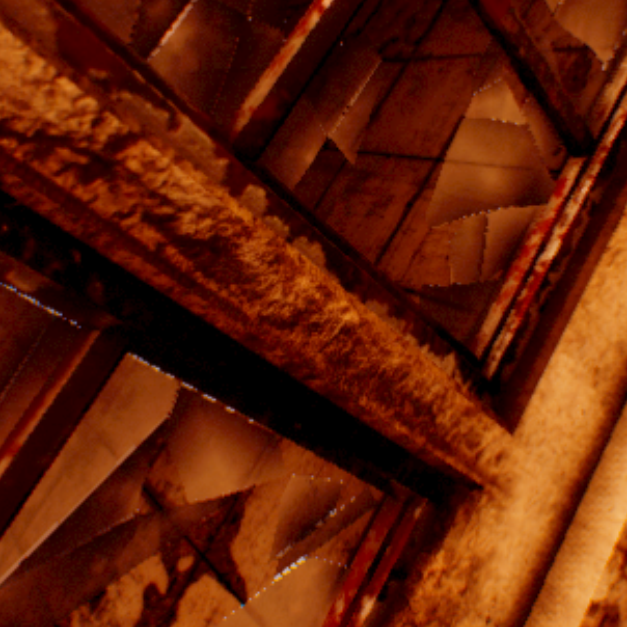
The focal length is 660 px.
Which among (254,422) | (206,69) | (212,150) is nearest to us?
(212,150)

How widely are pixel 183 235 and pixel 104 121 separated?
0.16 m

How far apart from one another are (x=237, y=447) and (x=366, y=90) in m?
1.80

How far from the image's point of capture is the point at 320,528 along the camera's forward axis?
2113mm

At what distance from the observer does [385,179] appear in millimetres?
2736

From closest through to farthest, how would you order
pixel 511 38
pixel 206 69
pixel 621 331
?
pixel 511 38 < pixel 621 331 < pixel 206 69

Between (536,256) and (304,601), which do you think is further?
(304,601)

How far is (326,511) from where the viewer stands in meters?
2.13

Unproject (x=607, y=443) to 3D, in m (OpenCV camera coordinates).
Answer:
(0.70, 0.30, 1.58)

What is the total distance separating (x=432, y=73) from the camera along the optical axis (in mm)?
2885

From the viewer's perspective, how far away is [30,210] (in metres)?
0.77

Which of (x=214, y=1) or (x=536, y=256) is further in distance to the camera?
(x=214, y=1)

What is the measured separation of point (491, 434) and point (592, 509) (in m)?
0.43

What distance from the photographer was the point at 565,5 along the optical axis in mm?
2515

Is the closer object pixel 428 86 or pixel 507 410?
pixel 507 410

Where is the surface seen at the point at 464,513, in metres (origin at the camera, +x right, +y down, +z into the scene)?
(0.29, 0.38, 1.32)

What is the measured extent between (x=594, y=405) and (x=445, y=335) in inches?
19.0

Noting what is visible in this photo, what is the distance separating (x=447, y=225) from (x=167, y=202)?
172cm

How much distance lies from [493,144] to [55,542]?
244 centimetres

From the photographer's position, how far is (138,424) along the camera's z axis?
304cm

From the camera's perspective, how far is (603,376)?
151cm

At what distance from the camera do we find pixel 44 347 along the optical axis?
4090 millimetres

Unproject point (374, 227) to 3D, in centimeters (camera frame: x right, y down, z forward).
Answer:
(25, -36, 263)
